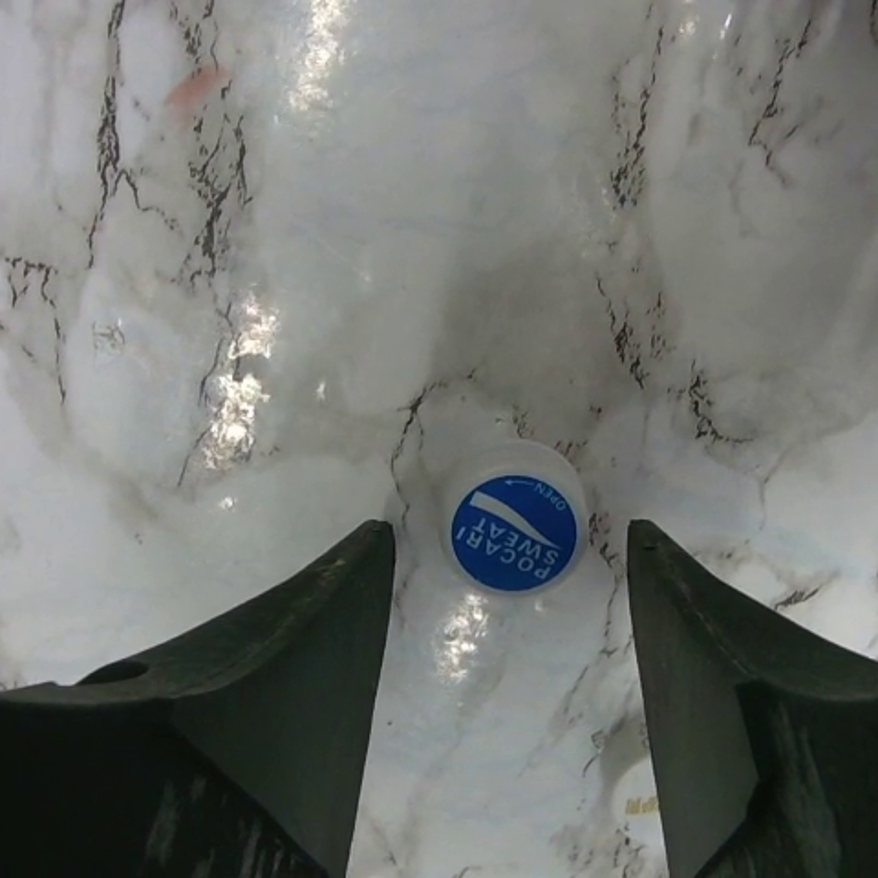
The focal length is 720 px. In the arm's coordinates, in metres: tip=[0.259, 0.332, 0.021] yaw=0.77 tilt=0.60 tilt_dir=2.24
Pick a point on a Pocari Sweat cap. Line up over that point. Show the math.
Pocari Sweat cap: at (514, 531)
Where the gripper would land: (507, 537)
Gap right in the image ~ 0.001 m
Gap up in the image ~ 0.004 m
Image right, in the arm's axes = (cos(yaw), sin(yaw)) = (cos(0.77), sin(0.77)) = (0.718, 0.696)
Image up, in the arm's axes = (-sin(yaw), cos(yaw)) = (-0.696, 0.718)
Move = gap right * image right + gap up * image up = 0.001 * (0.718, 0.696) + 0.004 * (-0.696, 0.718) = (-0.002, 0.004) m
Goal = tip + move = (0.259, 0.332) + (-0.002, 0.004) = (0.257, 0.336) m
Length of the move = sqrt((-0.002)**2 + 0.004**2) = 0.004 m
Lined up already (within 0.02 m)? 0.004 < 0.02, so yes
